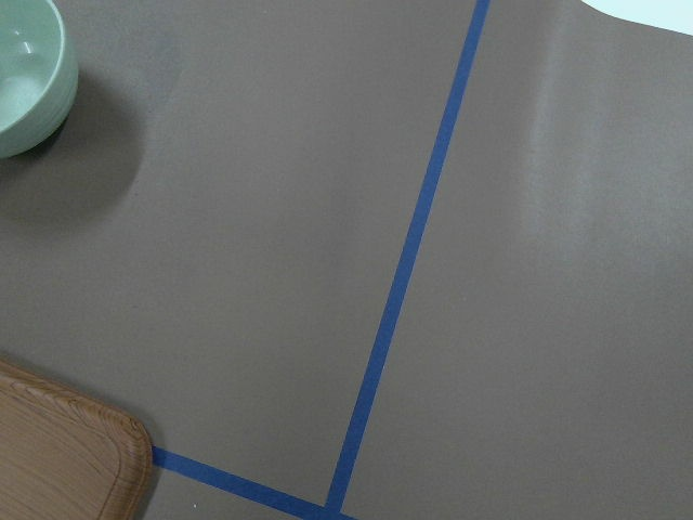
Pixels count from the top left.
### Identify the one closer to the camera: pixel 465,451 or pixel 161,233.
pixel 465,451

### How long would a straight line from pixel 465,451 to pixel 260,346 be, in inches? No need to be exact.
6

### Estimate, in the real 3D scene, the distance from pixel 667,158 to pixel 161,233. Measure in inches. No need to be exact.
14

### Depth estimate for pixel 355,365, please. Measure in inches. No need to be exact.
13

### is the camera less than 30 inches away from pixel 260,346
yes

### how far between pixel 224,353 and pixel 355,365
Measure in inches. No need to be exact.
3

